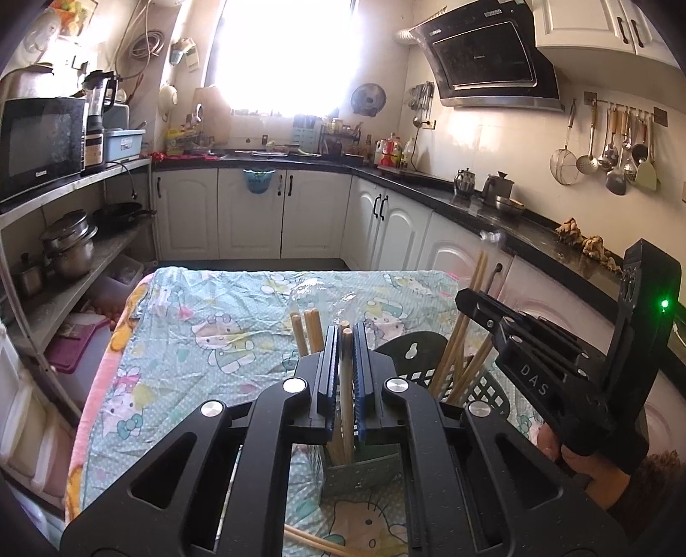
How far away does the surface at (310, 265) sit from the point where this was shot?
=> Roughly 5.8 feet.
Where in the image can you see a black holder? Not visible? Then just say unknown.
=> (484, 387)
